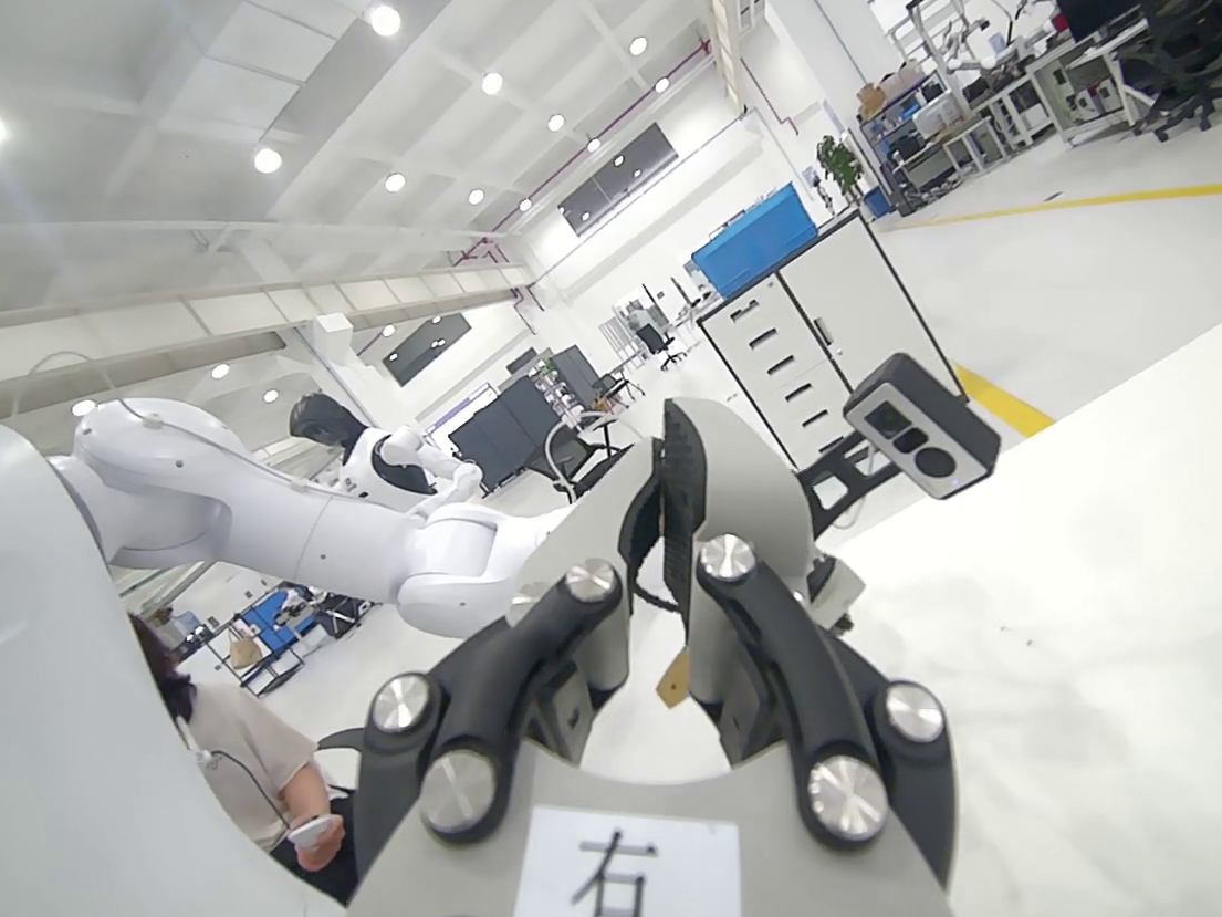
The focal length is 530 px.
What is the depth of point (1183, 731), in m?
0.251
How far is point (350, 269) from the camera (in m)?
6.010
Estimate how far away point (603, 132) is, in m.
6.645
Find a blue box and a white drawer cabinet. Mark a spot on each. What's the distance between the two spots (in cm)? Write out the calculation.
Blue box: at (753, 246), depth: about 185.8 cm
White drawer cabinet: at (794, 352), depth: about 212.7 cm
Gap across the image: about 39.8 cm
Depth gap = 212.7 - 185.8 = 26.9 cm
Distance = sqrt(gap across the image^2 + depth gap^2) = sqrt(39.8^2 + 26.9^2) = 48.0 cm
